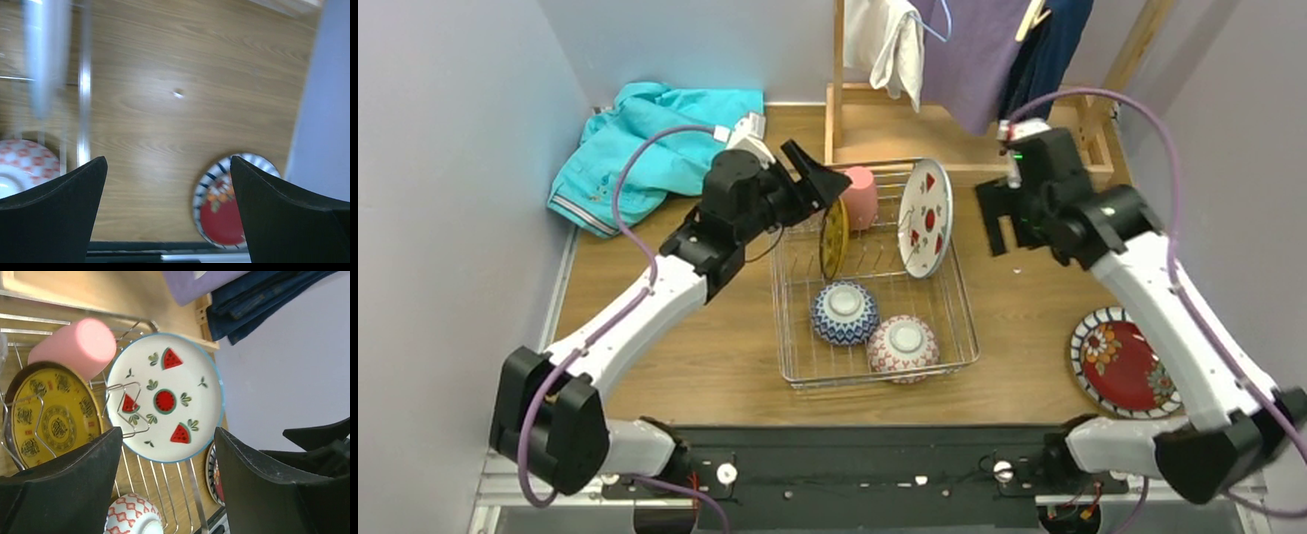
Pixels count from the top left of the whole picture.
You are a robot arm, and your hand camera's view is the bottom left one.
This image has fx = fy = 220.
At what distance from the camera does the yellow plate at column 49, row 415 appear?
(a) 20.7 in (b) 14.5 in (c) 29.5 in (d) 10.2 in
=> (d) 10.2 in
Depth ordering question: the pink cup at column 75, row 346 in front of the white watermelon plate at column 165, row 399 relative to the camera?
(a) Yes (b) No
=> (a) Yes
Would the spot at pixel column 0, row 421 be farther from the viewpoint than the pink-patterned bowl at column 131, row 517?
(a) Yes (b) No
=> (b) No
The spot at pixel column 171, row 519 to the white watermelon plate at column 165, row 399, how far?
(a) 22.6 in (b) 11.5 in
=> (b) 11.5 in
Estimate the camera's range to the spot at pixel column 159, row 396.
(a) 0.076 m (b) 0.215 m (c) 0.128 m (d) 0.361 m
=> (d) 0.361 m
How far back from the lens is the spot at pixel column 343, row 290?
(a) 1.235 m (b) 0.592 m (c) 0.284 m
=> (b) 0.592 m
